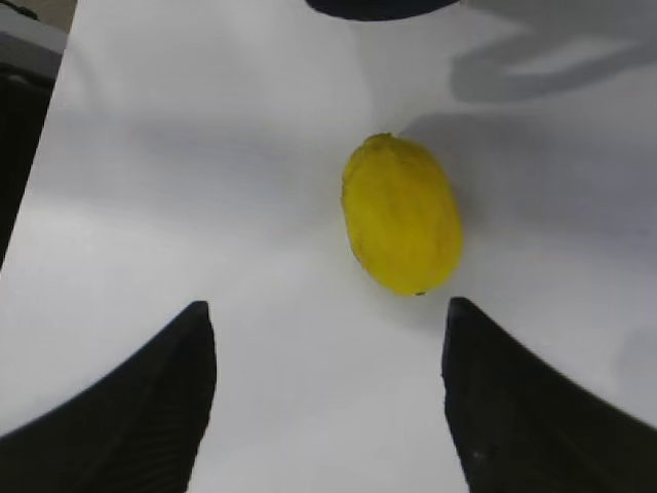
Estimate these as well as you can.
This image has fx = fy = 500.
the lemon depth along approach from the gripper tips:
3 inches
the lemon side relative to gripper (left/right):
Right
